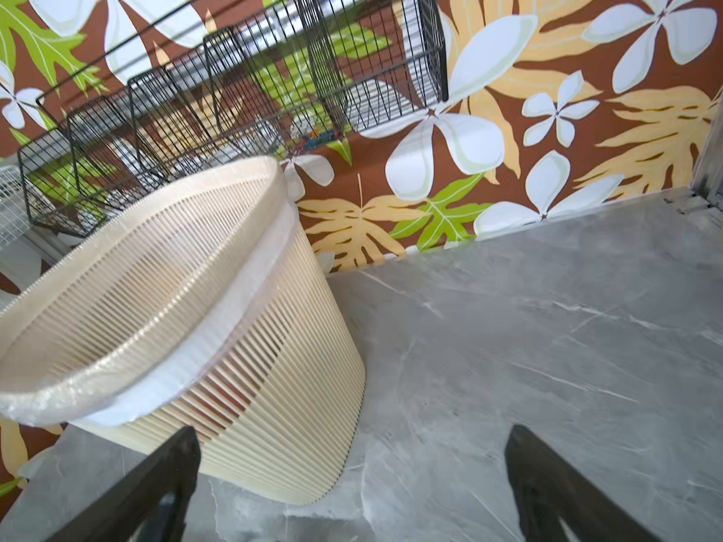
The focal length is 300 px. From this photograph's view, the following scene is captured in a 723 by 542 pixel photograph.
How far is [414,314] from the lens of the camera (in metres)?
0.489

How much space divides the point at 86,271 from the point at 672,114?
0.767m

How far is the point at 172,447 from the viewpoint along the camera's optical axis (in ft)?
0.273

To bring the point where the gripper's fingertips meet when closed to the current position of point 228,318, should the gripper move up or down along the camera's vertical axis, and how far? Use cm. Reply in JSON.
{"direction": "up", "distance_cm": 2.1}

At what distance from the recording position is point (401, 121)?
0.463 metres

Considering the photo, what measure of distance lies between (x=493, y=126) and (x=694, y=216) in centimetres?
30.6

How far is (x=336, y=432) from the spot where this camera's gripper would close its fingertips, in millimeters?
286

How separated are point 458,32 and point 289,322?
395 millimetres

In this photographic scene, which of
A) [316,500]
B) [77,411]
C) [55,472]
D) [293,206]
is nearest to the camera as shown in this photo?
[77,411]

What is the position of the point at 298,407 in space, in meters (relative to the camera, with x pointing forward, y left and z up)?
(0.282, 0.059, -0.119)

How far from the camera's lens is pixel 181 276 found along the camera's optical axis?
0.401 m

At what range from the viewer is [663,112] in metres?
0.442

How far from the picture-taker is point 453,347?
0.428 meters

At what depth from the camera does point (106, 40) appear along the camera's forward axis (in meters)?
0.403

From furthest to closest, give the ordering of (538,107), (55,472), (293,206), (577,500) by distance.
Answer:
(55,472)
(538,107)
(293,206)
(577,500)

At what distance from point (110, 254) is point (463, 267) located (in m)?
0.494

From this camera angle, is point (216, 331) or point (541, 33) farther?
point (541, 33)

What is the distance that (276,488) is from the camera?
300 millimetres

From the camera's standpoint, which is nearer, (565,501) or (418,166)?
(565,501)

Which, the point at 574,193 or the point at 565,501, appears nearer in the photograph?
the point at 565,501

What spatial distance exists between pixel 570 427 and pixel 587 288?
7.27 inches

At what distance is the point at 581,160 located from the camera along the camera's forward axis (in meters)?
0.488

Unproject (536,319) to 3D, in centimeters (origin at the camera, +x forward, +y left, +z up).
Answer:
(41.7, -23.2, -6.0)

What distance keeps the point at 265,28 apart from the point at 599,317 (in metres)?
0.529

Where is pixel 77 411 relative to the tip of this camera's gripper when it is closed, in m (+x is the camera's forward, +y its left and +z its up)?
(0.054, 0.139, -0.017)

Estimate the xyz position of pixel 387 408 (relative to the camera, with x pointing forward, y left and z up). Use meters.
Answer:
(0.399, -0.033, -0.168)

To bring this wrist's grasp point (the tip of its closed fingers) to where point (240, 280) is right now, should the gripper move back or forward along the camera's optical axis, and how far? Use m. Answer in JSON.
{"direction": "forward", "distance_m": 0.111}
